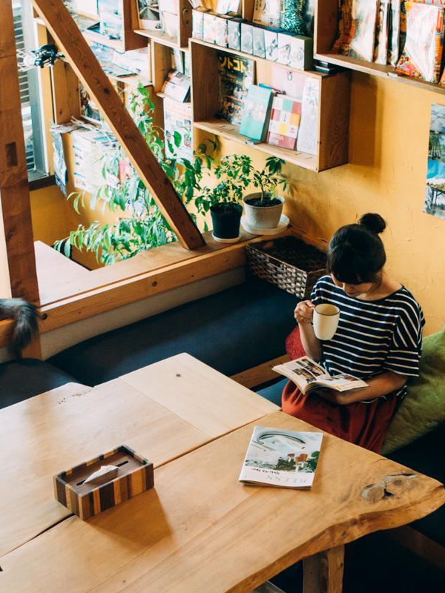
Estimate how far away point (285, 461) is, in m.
2.389
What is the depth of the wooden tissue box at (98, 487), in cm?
225.8
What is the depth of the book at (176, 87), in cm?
433.6
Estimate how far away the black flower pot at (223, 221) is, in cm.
406.6
